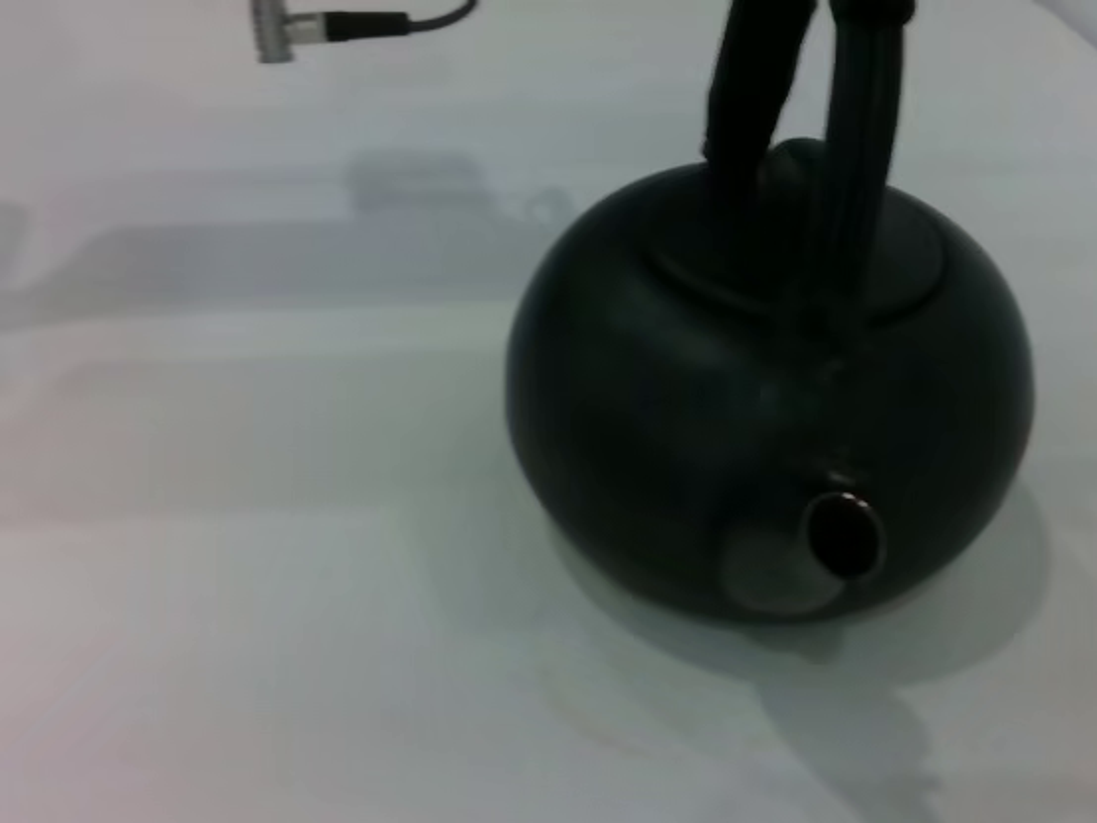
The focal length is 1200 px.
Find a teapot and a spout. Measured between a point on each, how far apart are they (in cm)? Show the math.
Teapot: pixel (773, 376), depth ≈ 25.2 cm
Spout: pixel (781, 572), depth ≈ 23.6 cm
Difference across the image ≈ 4.0 cm
Depth difference = 25.2 − 23.6 = 1.6 cm
Total distance = √(difference across the image² + depth difference²) = √(4.0² + 1.6²) = 4.3 cm
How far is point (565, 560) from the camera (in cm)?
32.2
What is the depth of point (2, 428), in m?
0.34
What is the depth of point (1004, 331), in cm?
28.1
